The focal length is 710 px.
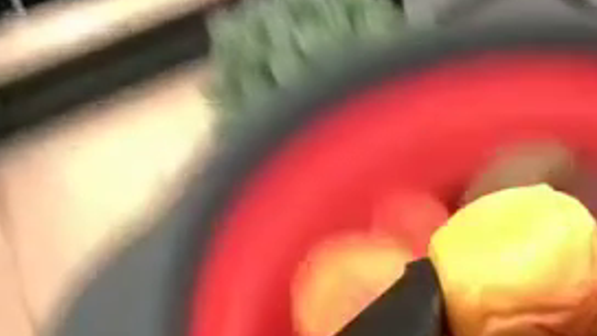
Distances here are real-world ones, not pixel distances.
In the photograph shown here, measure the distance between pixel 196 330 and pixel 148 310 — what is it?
0.51 inches

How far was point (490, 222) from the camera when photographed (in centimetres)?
9.8

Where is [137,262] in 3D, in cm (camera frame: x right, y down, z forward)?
(-3.9, 2.4, 19.1)

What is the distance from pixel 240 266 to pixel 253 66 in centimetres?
22.6

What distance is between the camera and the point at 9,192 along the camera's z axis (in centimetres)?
57.7

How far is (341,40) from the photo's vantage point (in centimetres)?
40.4

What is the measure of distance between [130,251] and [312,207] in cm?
5.9

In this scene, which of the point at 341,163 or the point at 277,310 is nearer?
the point at 277,310

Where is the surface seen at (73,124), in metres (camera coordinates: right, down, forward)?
(-0.176, -0.035, 0.623)

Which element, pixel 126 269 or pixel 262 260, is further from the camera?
pixel 262 260

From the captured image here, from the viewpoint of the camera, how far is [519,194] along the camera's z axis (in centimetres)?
10.0

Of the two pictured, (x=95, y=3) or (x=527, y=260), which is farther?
(x=95, y=3)

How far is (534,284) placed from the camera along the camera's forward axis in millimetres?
89

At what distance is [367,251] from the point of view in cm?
19.2

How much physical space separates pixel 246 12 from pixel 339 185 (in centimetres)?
23.1

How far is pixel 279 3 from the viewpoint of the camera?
0.430 meters

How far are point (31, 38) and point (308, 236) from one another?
22.30 inches

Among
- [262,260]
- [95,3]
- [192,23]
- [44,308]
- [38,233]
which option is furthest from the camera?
[95,3]

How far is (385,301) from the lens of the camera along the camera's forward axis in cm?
8.8

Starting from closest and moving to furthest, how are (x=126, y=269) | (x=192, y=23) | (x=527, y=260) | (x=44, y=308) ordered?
1. (x=527, y=260)
2. (x=126, y=269)
3. (x=44, y=308)
4. (x=192, y=23)

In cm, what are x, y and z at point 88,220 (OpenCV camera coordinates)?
(-14.2, 3.7, 53.7)

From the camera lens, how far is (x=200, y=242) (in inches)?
7.81
